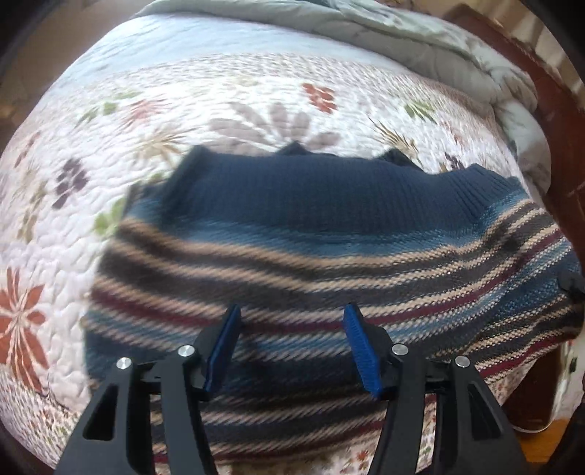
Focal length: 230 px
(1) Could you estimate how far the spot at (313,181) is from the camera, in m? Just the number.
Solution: 0.18
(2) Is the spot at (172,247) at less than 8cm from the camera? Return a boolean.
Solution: False
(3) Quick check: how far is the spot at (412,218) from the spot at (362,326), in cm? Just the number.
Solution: 13
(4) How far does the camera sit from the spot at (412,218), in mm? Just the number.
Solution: 181
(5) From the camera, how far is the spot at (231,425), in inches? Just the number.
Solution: 4
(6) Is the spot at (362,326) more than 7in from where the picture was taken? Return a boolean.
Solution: False
